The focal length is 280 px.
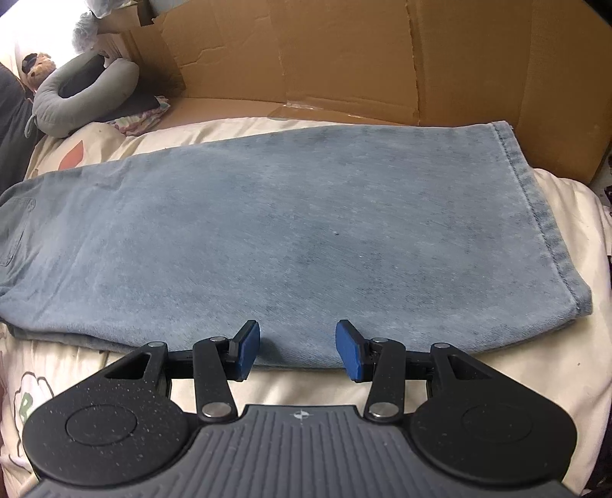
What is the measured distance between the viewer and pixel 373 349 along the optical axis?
0.096 metres

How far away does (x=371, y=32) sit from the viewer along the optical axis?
24.1cm

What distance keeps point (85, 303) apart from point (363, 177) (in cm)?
30.0

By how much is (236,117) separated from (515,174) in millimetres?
410

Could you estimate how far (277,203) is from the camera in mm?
244

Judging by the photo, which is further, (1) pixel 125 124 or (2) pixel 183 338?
(1) pixel 125 124

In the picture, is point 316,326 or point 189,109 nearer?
point 316,326

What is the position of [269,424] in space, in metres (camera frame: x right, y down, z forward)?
(-0.008, 0.034, 0.053)

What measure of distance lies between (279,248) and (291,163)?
10.0 centimetres

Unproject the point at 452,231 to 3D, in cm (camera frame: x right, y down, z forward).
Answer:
(11.3, -2.4, 19.5)

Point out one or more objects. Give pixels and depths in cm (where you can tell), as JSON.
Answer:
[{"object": "brown cardboard box wall", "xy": [344, 61], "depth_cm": 29.7}, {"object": "grey neck pillow", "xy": [77, 96]}]

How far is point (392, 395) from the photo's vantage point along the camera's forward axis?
63 mm

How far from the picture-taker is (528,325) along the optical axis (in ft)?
0.459

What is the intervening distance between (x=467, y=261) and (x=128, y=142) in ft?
1.820

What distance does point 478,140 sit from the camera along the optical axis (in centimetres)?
23.0

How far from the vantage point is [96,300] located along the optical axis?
0.221 metres

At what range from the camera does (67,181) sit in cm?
35.5

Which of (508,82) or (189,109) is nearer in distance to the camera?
(508,82)
